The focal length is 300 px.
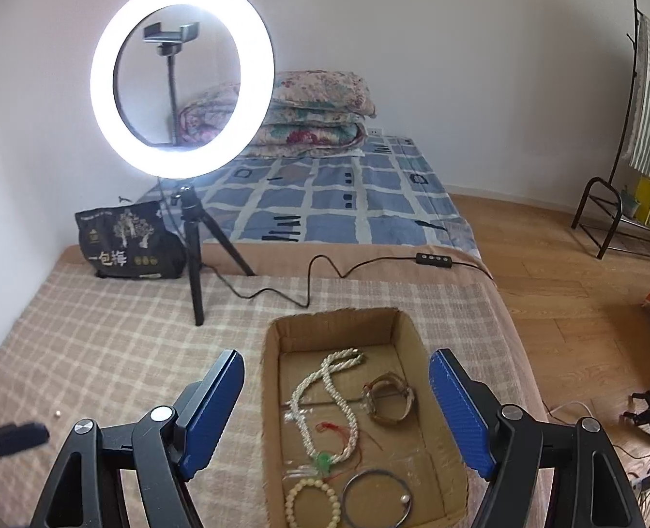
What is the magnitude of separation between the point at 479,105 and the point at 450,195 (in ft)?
1.809

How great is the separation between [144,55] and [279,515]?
1236mm

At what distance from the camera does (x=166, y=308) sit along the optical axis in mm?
443

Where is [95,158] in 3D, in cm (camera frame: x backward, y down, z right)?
(-63.1, -30.9, -66.4)

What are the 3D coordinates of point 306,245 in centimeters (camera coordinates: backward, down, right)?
(-57.6, -3.6, -3.7)

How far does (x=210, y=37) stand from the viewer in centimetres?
109.8

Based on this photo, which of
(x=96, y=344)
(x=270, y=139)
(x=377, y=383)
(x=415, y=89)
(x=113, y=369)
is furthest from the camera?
(x=415, y=89)

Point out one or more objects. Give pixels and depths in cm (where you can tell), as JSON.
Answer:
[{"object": "lit ring light", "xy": [182, 76]}, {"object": "brown bracelet", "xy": [389, 400]}, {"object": "cream bead bracelet", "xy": [312, 509]}, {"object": "black printed bag", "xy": [130, 243], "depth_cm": 46.6}, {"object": "blue patterned bed", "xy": [343, 194], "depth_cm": 80.9}, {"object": "open cardboard box", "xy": [338, 323], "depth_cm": 36.4}]

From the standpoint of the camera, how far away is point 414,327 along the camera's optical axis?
0.330 metres

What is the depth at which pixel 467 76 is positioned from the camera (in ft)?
3.874

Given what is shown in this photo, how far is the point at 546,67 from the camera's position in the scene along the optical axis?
3.339 ft

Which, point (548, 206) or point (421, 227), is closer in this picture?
point (421, 227)

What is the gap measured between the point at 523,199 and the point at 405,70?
1.066 m

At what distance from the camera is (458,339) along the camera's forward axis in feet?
1.269

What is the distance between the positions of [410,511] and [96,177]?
3.284 ft

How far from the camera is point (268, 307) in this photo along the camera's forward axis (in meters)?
0.448

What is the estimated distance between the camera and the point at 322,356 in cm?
37.0

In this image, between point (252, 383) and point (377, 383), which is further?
point (252, 383)
